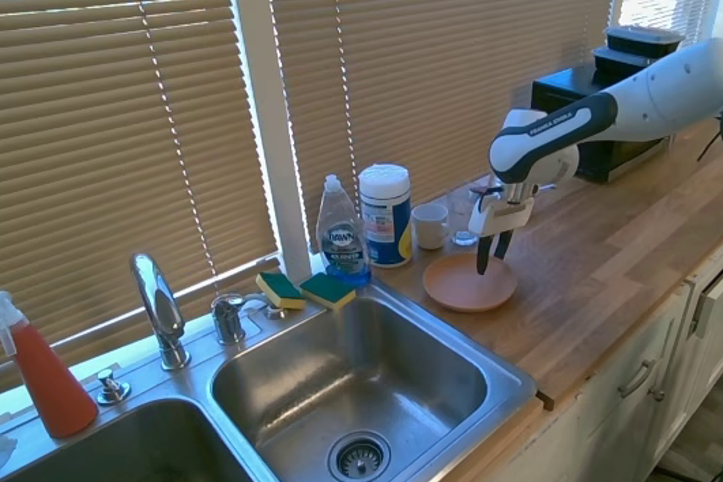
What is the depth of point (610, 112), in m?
0.825
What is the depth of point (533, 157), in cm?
91.9
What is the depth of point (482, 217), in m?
1.059
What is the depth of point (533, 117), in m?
1.041
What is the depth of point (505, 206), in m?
1.108
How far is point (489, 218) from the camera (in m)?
1.069
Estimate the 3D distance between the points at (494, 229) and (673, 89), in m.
0.439
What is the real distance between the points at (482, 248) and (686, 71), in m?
0.513
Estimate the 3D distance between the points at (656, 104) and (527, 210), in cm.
43.7
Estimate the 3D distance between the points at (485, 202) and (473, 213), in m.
0.033
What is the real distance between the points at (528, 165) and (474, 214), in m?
0.179
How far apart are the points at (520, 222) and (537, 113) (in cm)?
25.2
